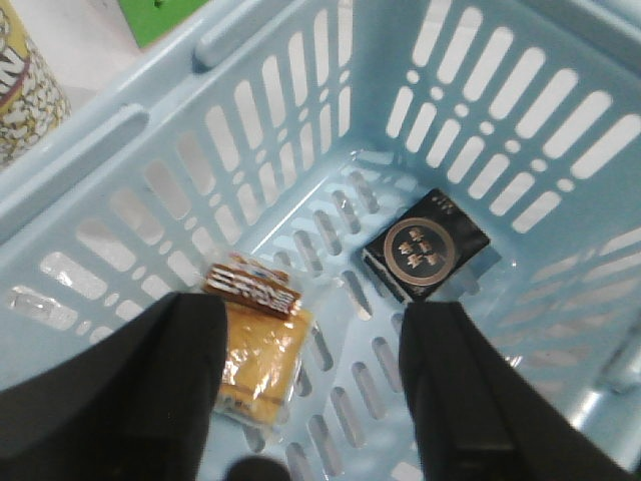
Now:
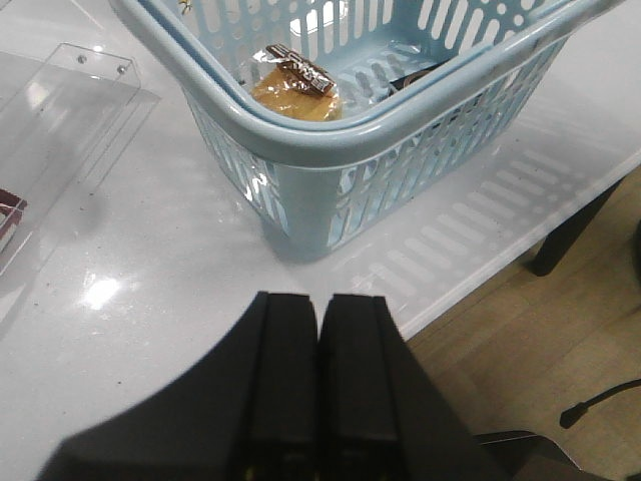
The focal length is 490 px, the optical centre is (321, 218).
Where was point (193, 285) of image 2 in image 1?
out of view
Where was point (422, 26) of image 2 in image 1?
[393, 133]
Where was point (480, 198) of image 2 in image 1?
hidden
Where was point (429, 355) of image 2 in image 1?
hidden
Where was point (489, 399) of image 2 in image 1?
hidden
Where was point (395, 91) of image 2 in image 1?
[373, 262]
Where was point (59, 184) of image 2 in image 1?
out of view
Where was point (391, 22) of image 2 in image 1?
[349, 131]
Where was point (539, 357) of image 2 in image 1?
hidden
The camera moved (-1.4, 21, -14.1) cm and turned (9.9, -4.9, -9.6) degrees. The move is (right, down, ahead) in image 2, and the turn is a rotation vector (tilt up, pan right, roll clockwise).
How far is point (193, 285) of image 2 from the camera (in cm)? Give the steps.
Same point in image 1: out of view, so can't triangulate
Depth ≈ 38.7 cm
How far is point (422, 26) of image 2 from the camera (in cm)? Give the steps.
Same point in image 1: (393, 133)
Lens distortion: small
Without the rotation = (393, 133) rotated by (-9.9, 4.9, 9.6) degrees = (441, 234)
Shift in y = 234 − 26 = 208 px
Pixels from centre = 234 − 218 = 16 px
Depth = (focal length × move down − pixels from centre × move ahead) / shift = (490 × 21 − 16 × (-14.1)) / 208 = (10290 − (-225.6)) / 208 = 10515.6 / 208 = 50.6 cm
